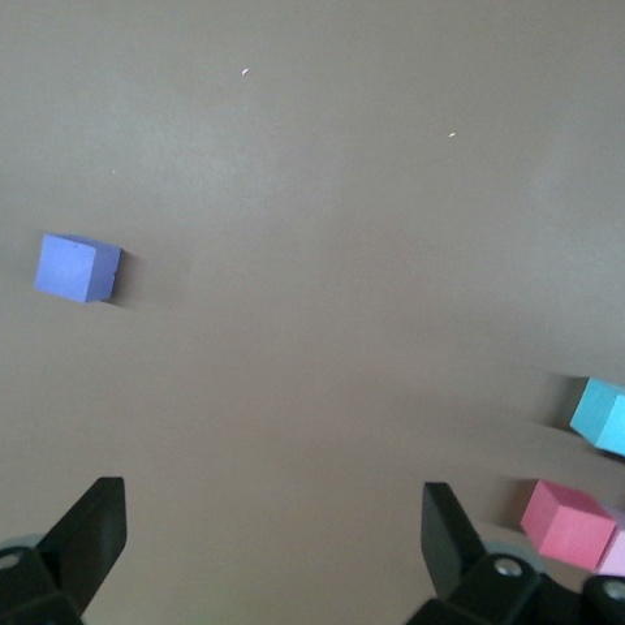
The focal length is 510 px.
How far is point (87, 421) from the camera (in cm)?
61.1
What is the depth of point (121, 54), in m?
0.54
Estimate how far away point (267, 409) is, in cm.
58.7
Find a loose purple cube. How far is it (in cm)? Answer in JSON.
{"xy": [77, 268], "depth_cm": 52.3}
